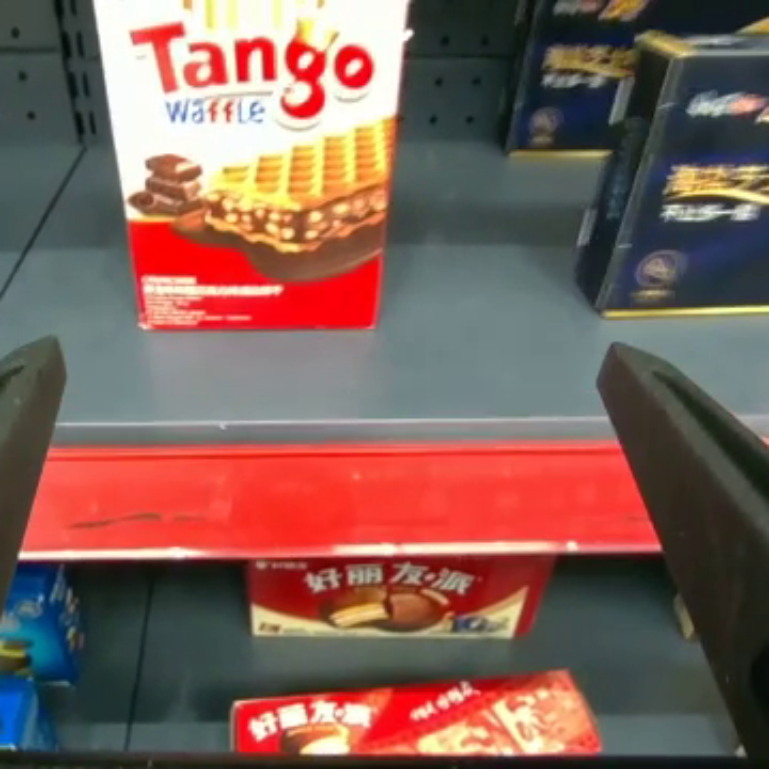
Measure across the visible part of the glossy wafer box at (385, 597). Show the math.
True size ~ 24.2 cm
Edges: (250, 597), (541, 597)
Size in pixels = 541 - 250 = 291 px
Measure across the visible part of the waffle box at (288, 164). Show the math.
True size ~ 9.5 cm
Edges: (118, 164), (391, 164)
Size in pixels = 391 - 118 = 273 px
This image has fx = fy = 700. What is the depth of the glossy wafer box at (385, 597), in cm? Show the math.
Depth = focal length * true size / size in pixels = 700 * 24.2 / 291 = 58.2 cm
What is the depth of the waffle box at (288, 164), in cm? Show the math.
Depth = focal length * true size / size in pixels = 700 * 9.5 / 273 = 24.4 cm
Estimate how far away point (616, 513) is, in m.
0.239
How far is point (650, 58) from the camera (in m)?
0.248
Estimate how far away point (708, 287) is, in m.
0.282
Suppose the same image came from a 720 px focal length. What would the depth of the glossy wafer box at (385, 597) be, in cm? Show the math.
Depth = focal length * true size / size in pixels = 720 * 24.2 / 291 = 59.9 cm
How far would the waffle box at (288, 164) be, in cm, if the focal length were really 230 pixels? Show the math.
Depth = focal length * true size / size in pixels = 230 * 9.5 / 273 = 8.0 cm
